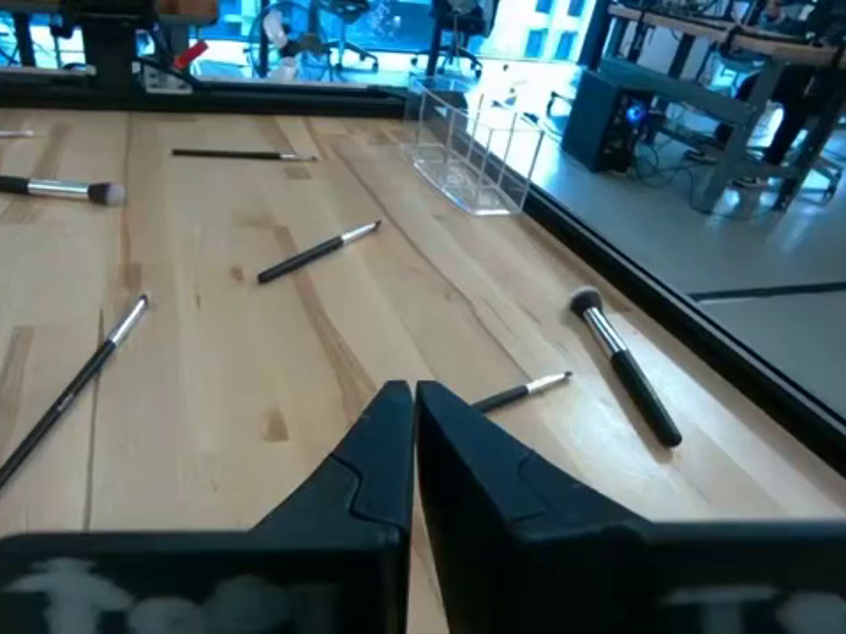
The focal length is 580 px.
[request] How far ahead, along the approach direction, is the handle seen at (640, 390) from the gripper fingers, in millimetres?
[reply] About 189 mm.
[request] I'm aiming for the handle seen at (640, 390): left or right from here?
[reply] Right.
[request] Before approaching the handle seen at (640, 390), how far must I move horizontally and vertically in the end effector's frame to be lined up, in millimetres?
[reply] Right 142 mm / down 98 mm.
